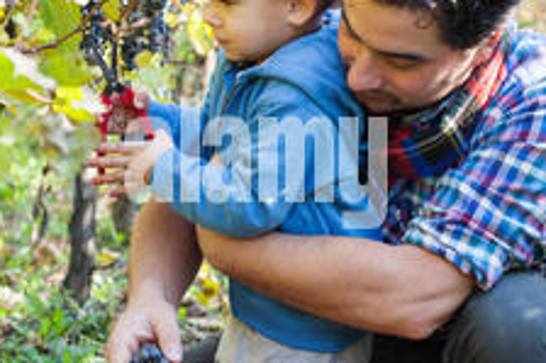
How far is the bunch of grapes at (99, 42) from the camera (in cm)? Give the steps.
Endpoints: (91, 0), (111, 85)
Actual size ≈ 15.9 cm
Size in the image = √((111 - 91)² + (85 - 0)²) = 87 px
Focal length ≈ 1250 px
Depth = focal length · actual size / size in the image = 1250 · 15.9 / 87 = 228.4 cm
